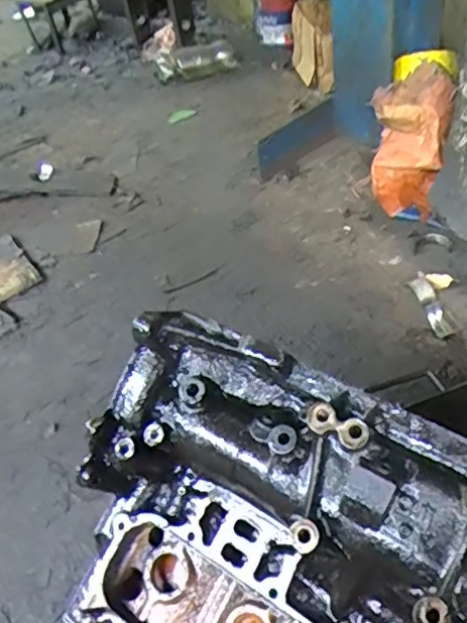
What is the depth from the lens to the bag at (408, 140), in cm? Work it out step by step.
Opposite edges: (417, 67), (396, 217)
Actual span parallel to the image plane ≈ 33.5 cm
Span in the image = √((417 - 396)² + (217 - 67)²) = 151 px
Focal length ≈ 610 px
Distance = focal length · actual span / span in the image = 610 · 33.5 / 151 = 135.3 cm
